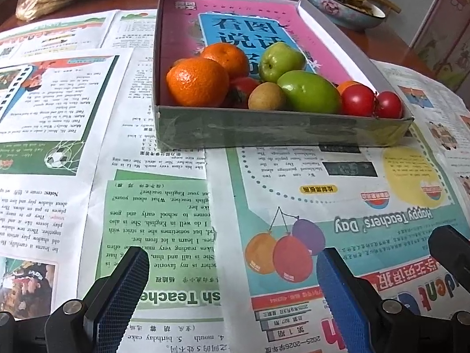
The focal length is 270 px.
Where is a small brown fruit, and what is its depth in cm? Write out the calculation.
Location: (266, 96)
Edges: (249, 96), (285, 96)
Size in the image = 285 − 249 = 36 px
Actual size ≈ 2.4 cm
Depth = focal length × actual size ÷ size in the image = 270 × 2.4 ÷ 36 = 18.0 cm
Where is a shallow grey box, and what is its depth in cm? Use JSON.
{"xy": [276, 133], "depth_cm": 19.3}
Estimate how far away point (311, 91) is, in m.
0.182
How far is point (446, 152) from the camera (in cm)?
26.6
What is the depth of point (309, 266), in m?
0.158
